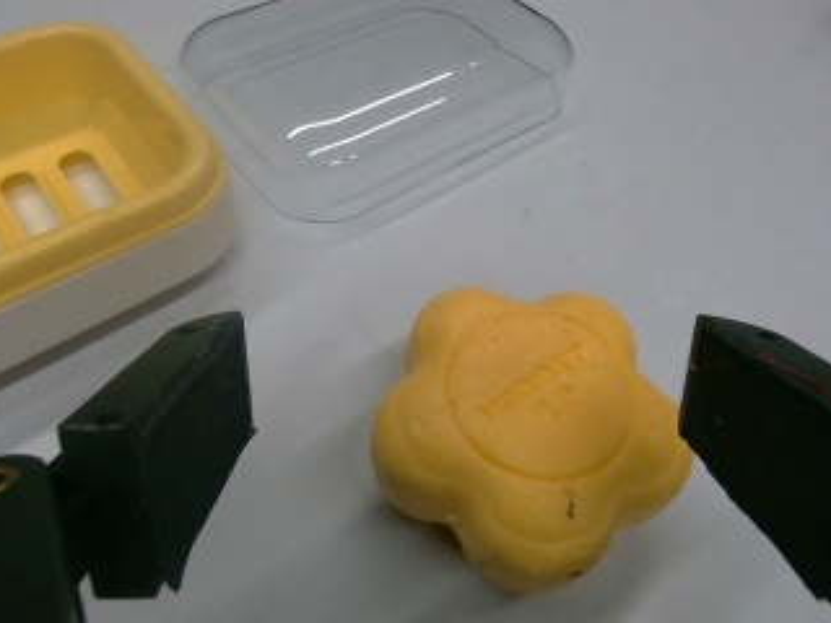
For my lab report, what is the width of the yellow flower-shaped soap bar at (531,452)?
about 56 mm
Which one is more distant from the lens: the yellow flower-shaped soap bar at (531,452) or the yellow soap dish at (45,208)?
the yellow soap dish
